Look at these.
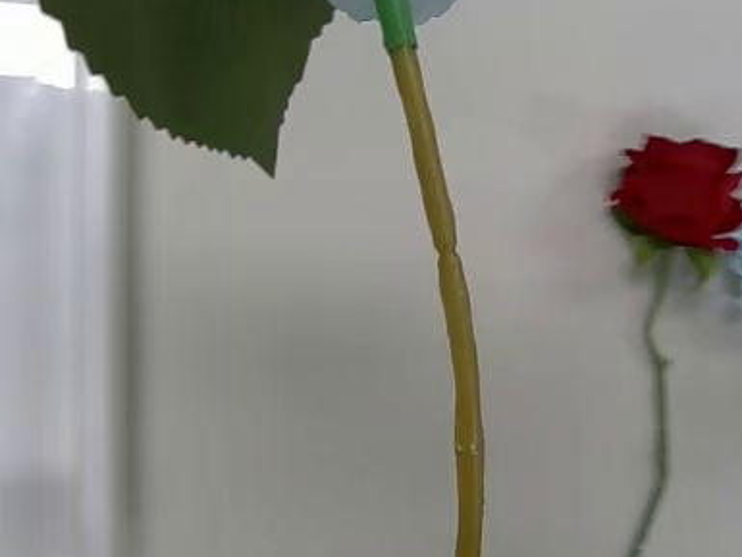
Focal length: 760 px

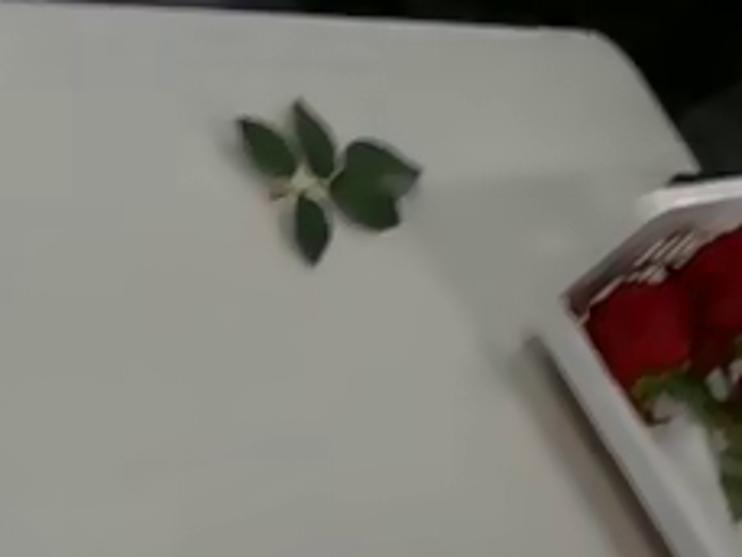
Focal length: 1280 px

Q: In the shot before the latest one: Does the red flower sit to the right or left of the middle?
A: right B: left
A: A
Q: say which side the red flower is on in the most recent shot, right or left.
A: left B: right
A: B
